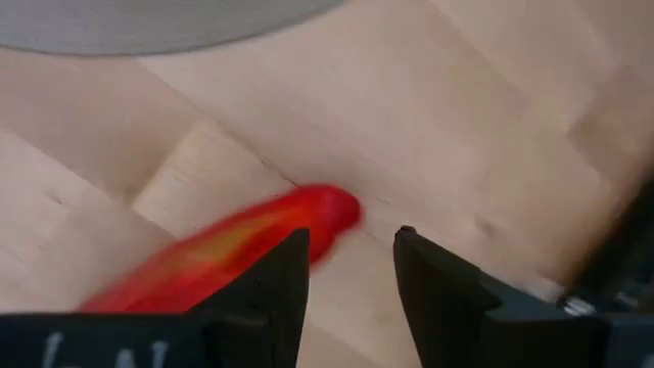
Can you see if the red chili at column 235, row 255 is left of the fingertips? Yes
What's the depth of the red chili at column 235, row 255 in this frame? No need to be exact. Approximately 12 cm
